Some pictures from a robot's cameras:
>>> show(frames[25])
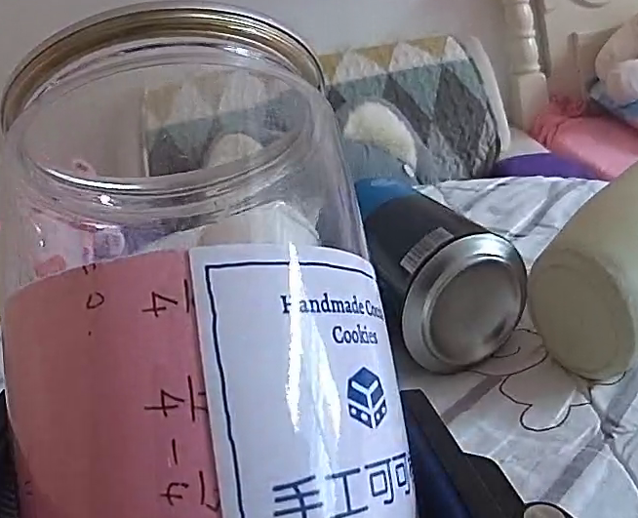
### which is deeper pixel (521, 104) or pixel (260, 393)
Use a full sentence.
Of pixel (521, 104) and pixel (260, 393), the one with the larger depth is pixel (521, 104).

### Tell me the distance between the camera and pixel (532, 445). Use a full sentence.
Judging by eye, pixel (532, 445) is 20.7 cm from the camera.

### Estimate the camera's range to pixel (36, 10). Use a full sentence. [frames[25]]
Relative to the camera, pixel (36, 10) sits at a depth of 118.3 cm.

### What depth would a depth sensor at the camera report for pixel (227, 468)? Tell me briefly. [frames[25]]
Looking through the camera, pixel (227, 468) is about 6.9 cm away.

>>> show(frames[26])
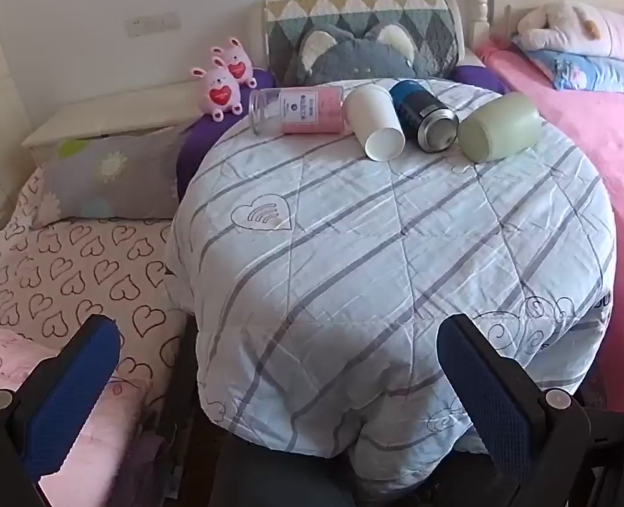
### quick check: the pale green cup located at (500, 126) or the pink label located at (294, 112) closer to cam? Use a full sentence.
Between the pale green cup located at (500, 126) and the pink label located at (294, 112), the one that comes first in depth is the pale green cup.

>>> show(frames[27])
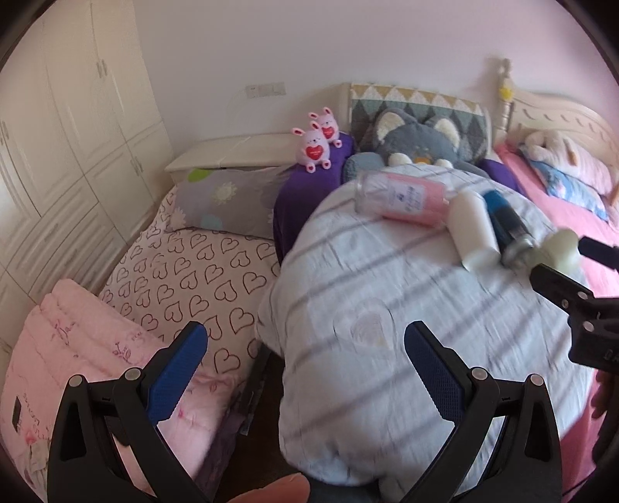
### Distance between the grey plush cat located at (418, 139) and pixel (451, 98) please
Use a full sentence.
The vector from the grey plush cat located at (418, 139) to pixel (451, 98) has a length of 38.4 cm.

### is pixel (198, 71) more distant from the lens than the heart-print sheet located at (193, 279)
Yes.

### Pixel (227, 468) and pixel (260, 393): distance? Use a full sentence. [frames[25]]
A string stretched from pixel (227, 468) to pixel (260, 393) would measure 1.0 cm.

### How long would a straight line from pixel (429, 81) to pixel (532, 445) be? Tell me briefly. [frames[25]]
The distance of pixel (429, 81) from pixel (532, 445) is about 98.5 cm.

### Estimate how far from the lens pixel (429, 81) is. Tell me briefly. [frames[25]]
The range from the camera to pixel (429, 81) is 109.7 cm.

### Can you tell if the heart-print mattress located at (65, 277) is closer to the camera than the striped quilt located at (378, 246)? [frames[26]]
No.

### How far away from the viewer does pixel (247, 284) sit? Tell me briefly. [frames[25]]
The range from the camera to pixel (247, 284) is 7.6 cm.

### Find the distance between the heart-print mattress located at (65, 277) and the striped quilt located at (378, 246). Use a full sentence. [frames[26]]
The distance of the heart-print mattress located at (65, 277) from the striped quilt located at (378, 246) is about 99.0 cm.

